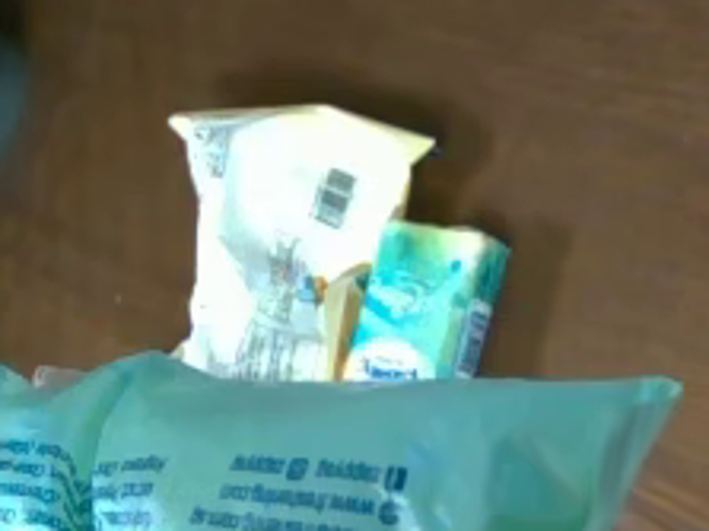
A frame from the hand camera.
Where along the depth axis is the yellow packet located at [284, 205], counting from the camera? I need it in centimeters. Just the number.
46.6

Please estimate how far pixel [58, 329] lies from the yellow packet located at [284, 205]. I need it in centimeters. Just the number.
19.8

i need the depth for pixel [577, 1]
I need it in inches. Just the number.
18.2

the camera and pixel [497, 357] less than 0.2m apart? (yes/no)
No

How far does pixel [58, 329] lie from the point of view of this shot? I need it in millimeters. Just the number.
593

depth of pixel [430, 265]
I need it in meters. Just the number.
0.425

